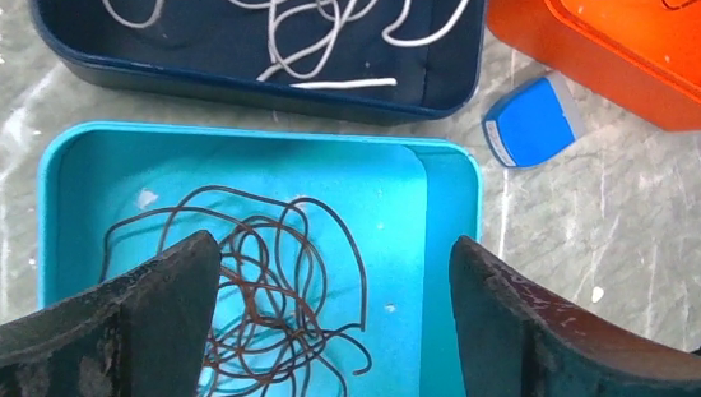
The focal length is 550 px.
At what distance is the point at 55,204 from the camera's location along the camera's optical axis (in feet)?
0.733

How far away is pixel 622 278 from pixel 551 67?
0.149 m

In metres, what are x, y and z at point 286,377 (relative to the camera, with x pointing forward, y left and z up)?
(0.284, 0.033, -0.091)

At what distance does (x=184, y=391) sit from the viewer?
0.120m

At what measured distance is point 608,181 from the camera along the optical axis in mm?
356

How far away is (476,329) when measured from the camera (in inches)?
4.57

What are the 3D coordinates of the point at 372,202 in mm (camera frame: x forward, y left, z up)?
(297, -12, -2)

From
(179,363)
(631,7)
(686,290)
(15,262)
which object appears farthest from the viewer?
(686,290)

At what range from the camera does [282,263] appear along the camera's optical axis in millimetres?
282

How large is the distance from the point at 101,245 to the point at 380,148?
14.6 cm

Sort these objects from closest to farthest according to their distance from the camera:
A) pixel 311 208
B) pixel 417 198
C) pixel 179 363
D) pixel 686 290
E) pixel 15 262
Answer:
pixel 179 363
pixel 15 262
pixel 311 208
pixel 417 198
pixel 686 290

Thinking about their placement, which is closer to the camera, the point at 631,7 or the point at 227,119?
the point at 227,119

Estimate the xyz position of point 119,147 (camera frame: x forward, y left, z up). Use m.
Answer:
(0.251, 0.106, 0.023)

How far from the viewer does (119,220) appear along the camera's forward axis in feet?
0.834

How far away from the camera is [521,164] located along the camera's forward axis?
311 millimetres

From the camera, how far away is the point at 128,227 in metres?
0.256

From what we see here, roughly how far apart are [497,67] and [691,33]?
161 millimetres

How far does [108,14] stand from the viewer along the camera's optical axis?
0.803ft

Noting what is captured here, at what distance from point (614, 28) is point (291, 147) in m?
0.228

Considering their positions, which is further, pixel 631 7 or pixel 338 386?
pixel 631 7

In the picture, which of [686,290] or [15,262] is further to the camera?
[686,290]

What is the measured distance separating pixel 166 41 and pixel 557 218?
248mm

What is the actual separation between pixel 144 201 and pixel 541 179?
22.8 centimetres
